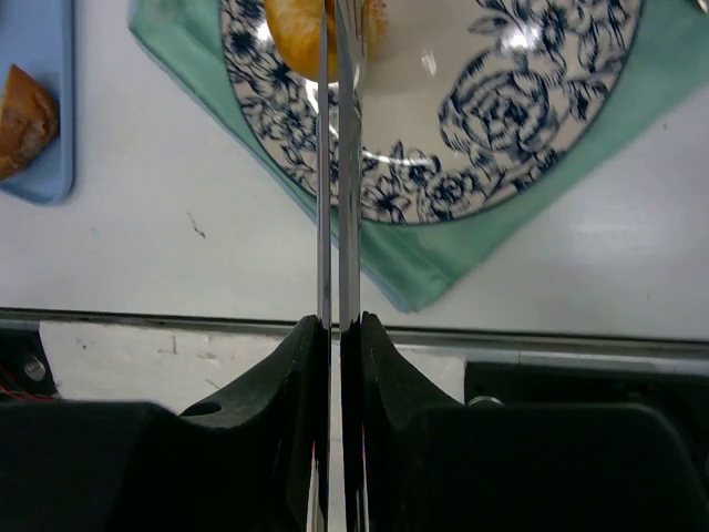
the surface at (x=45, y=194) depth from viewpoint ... 36.4 centimetres.
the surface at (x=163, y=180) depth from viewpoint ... 32.6 centimetres.
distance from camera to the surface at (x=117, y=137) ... 32.7 centimetres.
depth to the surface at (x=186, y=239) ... 33.7 centimetres.
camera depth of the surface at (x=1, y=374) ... 44.2 centimetres.
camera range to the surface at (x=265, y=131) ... 26.7 centimetres.
